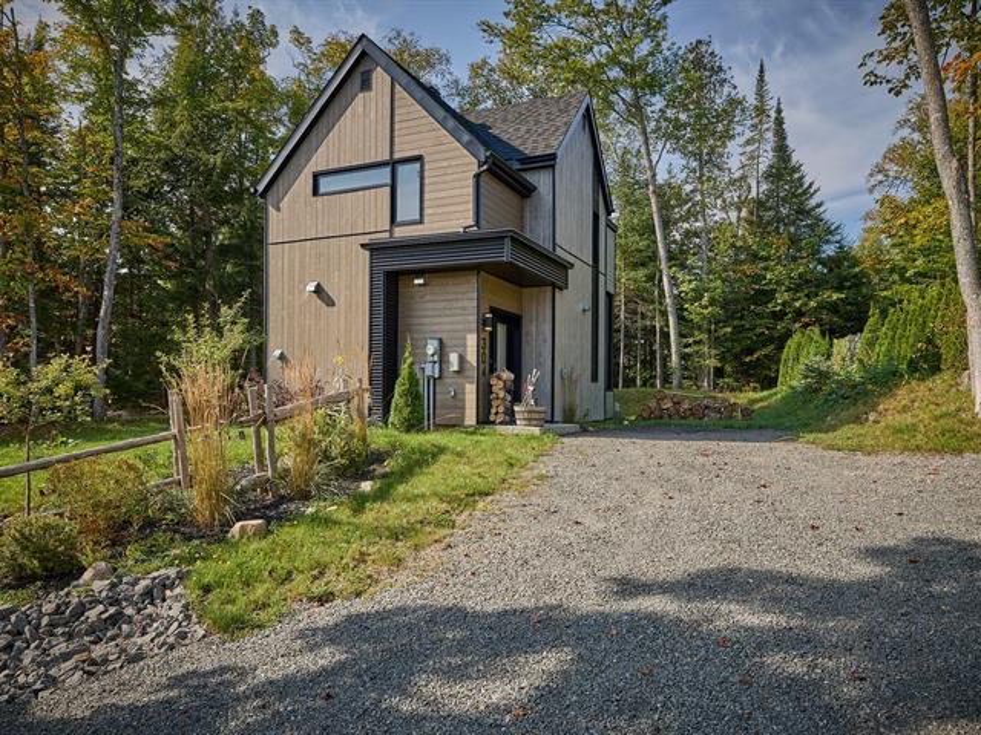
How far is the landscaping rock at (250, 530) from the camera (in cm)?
482.4
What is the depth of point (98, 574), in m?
4.250
